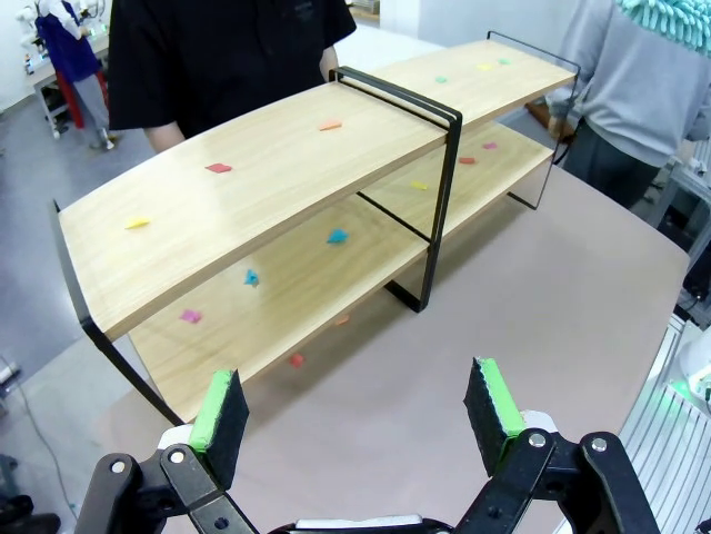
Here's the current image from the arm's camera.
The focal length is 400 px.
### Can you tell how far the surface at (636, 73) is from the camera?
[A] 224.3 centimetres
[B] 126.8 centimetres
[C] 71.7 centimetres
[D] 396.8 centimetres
C

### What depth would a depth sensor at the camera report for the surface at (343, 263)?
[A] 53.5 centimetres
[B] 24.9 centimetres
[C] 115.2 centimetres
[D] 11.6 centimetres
A

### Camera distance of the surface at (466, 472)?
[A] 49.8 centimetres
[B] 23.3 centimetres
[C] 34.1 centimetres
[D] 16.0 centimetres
A

